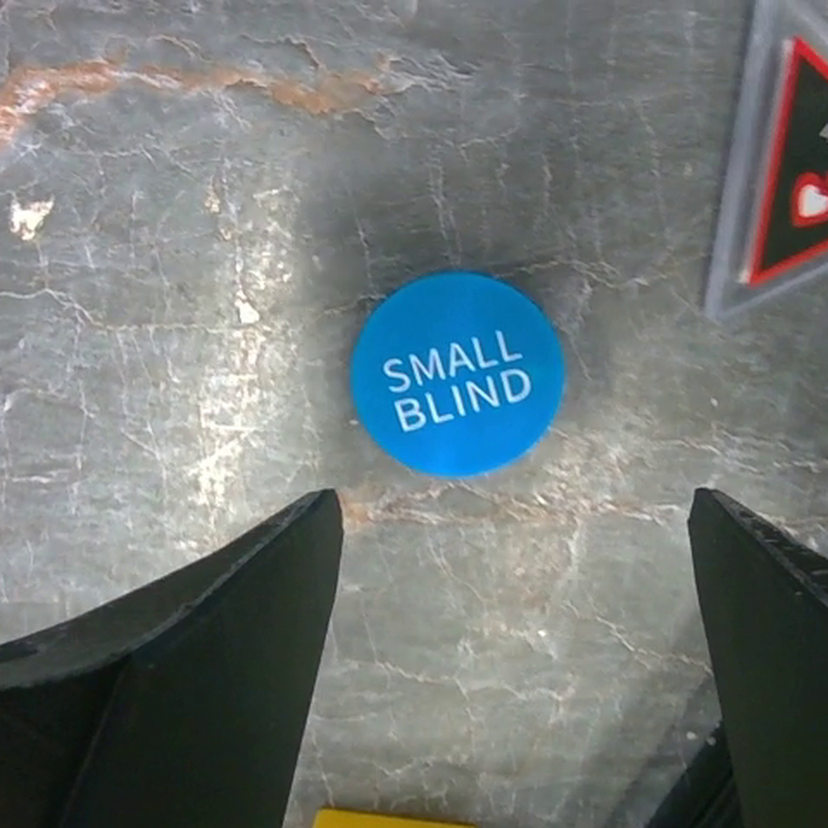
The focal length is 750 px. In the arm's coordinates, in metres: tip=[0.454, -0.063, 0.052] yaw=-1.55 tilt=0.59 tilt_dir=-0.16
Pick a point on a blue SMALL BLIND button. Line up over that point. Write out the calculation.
Blue SMALL BLIND button: pixel (459, 352)
Going straight down, the gripper lands at: (497, 447)
Error right in the picture ≈ -0.008 m
Error up in the picture ≈ 0.024 m
Picture right, in the arm's axes = (cos(yaw), sin(yaw)) = (cos(-1.55), sin(-1.55)) = (0.021, -1.000)
Picture up, in the arm's axes = (-sin(yaw), cos(yaw)) = (1.000, 0.021)
Move = error right × picture right + error up × picture up = -0.008 × (0.021, -1.000) + 0.024 × (1.000, 0.021) = (0.024, 0.009) m
Target = tip + move = (0.454, -0.063) + (0.024, 0.009) = (0.478, -0.054) m
Length of the move = √(0.024² + 0.009²) = 0.026 m
Lined up already (within 0.02 m)? 0.026 ≥ 0.02, so no
